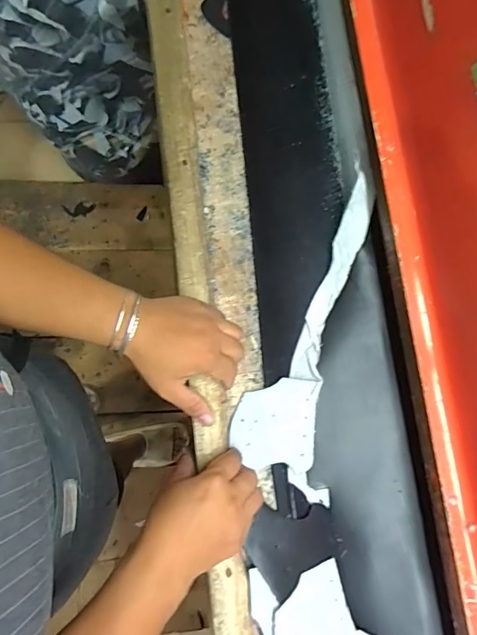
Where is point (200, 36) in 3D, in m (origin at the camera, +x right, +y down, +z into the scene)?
(-0.049, -0.360, 0.553)

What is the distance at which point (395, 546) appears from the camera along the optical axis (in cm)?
47.6

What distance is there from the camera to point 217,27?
562 mm

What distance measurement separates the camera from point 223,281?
19.95 inches

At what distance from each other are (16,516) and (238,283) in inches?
12.97

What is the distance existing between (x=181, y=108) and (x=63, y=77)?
28.20 inches

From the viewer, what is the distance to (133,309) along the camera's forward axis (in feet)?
1.299

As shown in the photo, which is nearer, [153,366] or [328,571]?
[153,366]

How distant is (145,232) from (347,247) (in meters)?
0.980

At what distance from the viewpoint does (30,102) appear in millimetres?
1074

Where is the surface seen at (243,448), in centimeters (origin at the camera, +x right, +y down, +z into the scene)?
(0.5, 14.4, 47.4)

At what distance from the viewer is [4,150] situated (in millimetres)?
1526

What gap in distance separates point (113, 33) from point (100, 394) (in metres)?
0.927

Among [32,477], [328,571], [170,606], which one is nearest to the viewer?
[32,477]

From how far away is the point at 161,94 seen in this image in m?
0.485

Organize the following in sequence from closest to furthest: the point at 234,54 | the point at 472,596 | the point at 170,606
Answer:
the point at 170,606 → the point at 472,596 → the point at 234,54

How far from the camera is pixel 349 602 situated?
0.470m

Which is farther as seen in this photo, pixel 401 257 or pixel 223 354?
pixel 401 257

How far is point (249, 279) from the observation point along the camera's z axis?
1.688ft

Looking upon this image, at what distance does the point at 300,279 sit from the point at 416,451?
0.238 m

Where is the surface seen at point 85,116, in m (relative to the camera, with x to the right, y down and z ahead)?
(-0.394, -0.518, 1.110)

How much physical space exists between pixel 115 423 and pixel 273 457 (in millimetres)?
912

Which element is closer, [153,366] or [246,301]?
[153,366]
